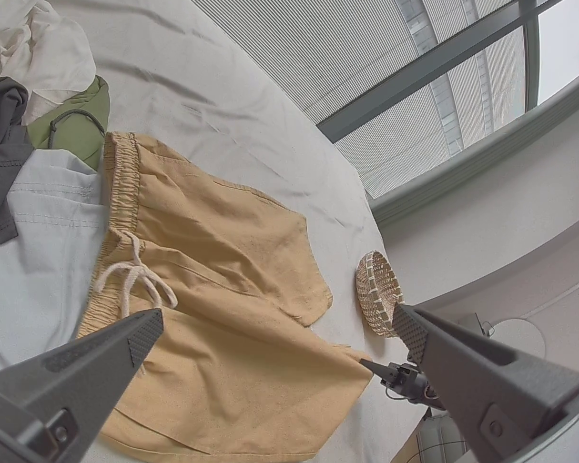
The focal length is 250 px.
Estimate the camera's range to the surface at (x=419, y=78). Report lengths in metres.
1.143 metres
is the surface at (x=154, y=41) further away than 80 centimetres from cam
Nope
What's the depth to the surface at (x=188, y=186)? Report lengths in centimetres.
32.9 centimetres
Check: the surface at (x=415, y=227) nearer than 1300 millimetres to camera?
Nope
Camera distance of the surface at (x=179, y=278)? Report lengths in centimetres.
26.2 centimetres
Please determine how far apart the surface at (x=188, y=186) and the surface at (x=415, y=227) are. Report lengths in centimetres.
215.2 centimetres
